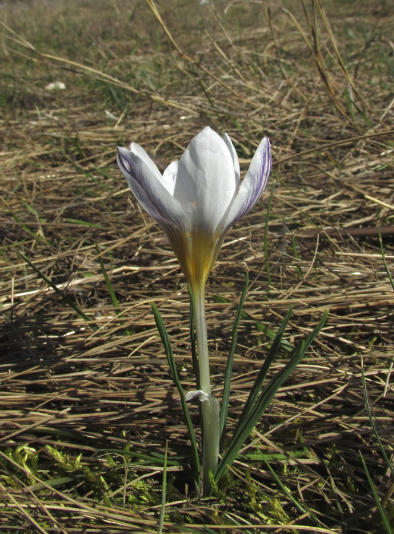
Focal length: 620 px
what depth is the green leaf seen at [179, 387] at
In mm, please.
193

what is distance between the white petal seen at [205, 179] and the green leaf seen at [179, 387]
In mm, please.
66

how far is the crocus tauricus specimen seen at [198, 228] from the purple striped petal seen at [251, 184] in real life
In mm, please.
20

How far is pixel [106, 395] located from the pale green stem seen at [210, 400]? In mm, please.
70

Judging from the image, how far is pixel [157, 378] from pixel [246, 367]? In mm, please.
38

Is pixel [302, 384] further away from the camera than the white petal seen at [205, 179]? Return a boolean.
true

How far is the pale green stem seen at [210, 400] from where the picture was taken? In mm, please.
192

